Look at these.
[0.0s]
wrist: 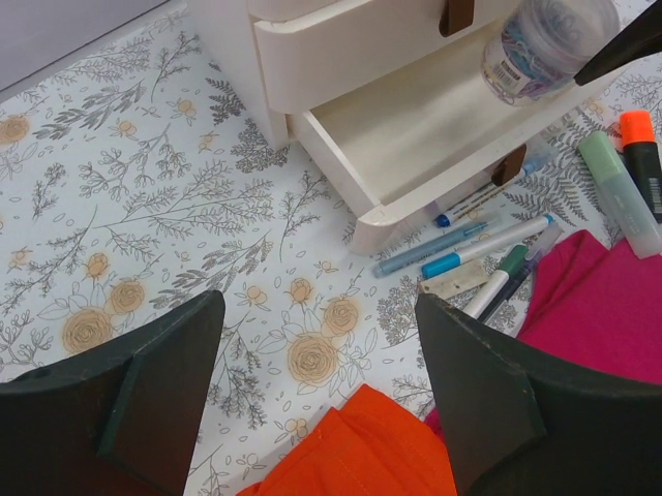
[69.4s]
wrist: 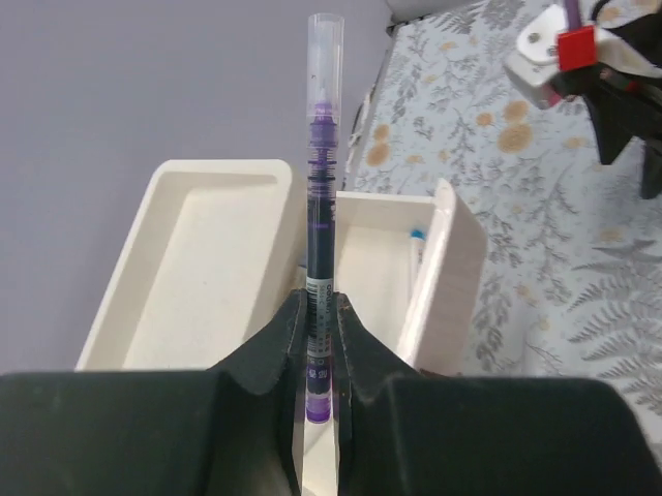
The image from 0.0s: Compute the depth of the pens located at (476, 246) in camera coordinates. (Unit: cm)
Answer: 34.1
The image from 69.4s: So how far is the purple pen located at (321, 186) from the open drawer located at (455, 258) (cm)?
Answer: 16.2
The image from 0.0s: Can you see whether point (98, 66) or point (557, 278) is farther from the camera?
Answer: point (98, 66)
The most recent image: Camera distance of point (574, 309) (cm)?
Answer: 39.4
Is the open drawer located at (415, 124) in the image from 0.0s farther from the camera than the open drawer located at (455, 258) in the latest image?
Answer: Yes
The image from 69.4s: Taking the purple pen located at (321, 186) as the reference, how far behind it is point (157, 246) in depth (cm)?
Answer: 29.6
